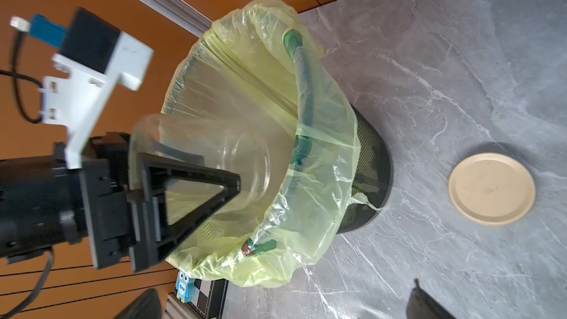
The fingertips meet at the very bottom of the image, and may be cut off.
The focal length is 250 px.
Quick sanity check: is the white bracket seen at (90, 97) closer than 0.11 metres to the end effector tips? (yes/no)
no
